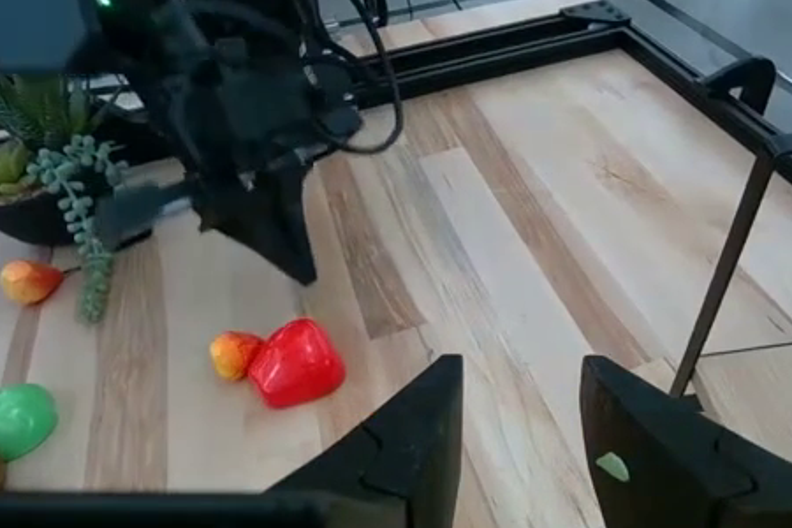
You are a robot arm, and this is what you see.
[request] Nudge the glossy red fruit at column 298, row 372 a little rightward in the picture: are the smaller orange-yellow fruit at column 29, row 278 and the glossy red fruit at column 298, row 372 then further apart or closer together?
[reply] Further apart.
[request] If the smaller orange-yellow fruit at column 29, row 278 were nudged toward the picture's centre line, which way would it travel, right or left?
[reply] Right.
